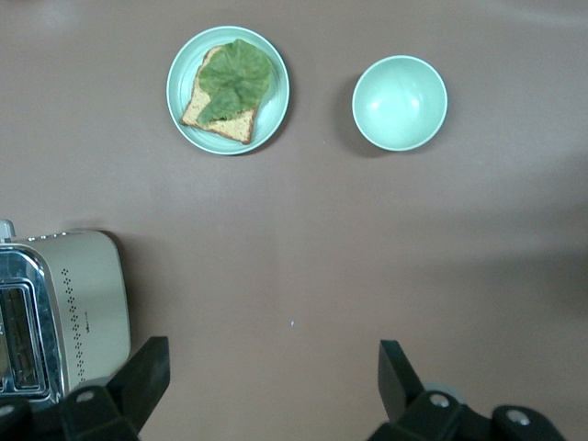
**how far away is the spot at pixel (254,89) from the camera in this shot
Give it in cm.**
55 cm.

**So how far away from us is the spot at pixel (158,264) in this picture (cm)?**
62 cm.

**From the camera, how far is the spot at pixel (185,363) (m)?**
0.64 m.

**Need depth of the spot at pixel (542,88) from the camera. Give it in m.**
0.54 m.

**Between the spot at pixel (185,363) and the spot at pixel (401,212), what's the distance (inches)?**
18 in.

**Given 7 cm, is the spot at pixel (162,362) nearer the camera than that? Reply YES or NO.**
NO.

